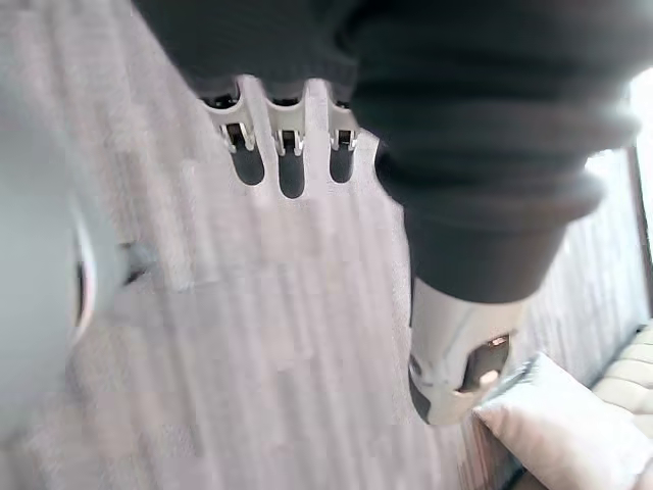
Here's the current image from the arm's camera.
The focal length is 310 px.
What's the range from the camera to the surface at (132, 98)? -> approximately 49.0 cm
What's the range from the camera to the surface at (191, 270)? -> approximately 52.2 cm
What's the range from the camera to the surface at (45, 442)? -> approximately 40.2 cm
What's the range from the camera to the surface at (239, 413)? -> approximately 55.1 cm
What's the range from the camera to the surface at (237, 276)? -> approximately 56.6 cm
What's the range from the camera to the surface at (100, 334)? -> approximately 44.8 cm
